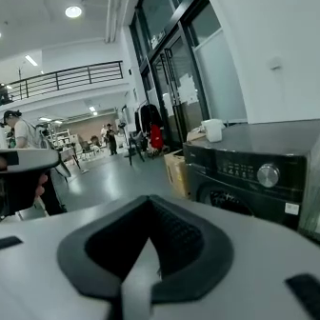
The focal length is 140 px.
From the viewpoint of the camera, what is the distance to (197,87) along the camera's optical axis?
205.7cm

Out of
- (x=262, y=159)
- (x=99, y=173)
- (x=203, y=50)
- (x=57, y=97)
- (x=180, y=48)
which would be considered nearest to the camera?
(x=262, y=159)

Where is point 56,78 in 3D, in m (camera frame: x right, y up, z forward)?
(-3.675, 2.706, 3.754)

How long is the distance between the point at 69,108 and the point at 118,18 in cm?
375.3

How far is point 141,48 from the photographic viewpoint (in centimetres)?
350.6

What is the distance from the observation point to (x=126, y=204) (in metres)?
0.097

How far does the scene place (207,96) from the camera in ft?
6.669

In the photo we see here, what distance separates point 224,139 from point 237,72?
0.942 meters

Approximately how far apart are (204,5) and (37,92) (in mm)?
5593

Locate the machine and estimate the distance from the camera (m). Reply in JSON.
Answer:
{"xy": [263, 162], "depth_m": 0.383}

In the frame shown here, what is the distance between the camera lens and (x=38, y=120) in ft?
13.979

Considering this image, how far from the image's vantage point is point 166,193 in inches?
81.14

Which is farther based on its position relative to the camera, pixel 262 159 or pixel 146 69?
pixel 146 69

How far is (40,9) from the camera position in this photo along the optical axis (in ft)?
6.065

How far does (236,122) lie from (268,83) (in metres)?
0.844

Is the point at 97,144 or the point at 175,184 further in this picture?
the point at 97,144

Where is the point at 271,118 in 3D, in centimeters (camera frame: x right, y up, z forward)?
(94.3, 29.4, 101.2)

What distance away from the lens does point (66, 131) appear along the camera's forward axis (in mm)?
4720
